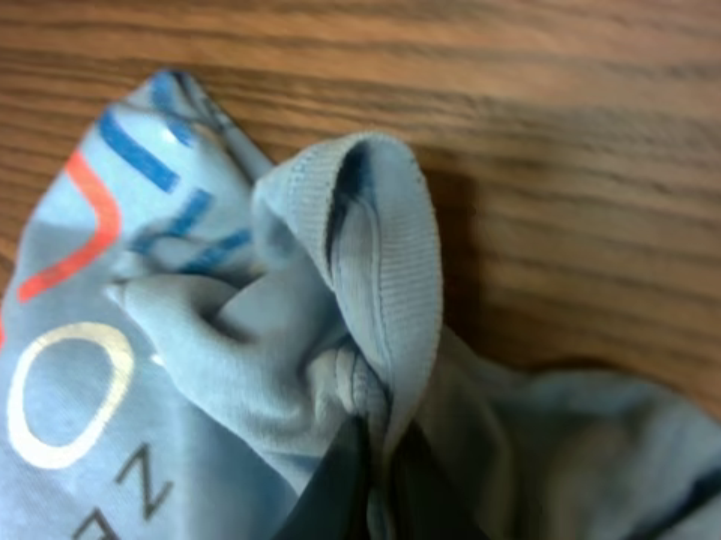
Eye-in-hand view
**How far off is point column 15, row 386 from point column 53, row 503 (mm)? Reply in plain English.**
Roughly 33 mm in a straight line.

**What's the camera depth reading for point column 669, row 372 (mm)? Reply in plain English.**
Roughly 129 mm from the viewpoint.

**Estimate how far from the lens point column 500, row 338 is. Give it in mm. Reply in plain English.**
That's 141 mm.

**ok so point column 53, row 503 and point column 283, row 44, which one is further away from the camera in this shot
Reply in plain English.**
It's point column 283, row 44.

